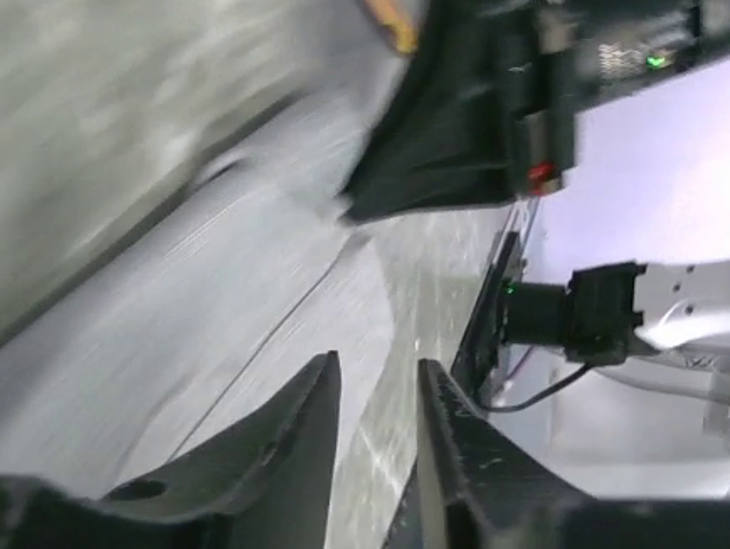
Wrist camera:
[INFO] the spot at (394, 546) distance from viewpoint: 43 centimeters.
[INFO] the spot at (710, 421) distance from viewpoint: 97 centimeters.
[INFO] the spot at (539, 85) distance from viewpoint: 25 centimeters.
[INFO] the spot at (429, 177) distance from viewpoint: 29 centimeters.
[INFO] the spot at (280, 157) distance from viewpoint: 27 centimeters.
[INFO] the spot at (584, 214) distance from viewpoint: 87 centimeters.
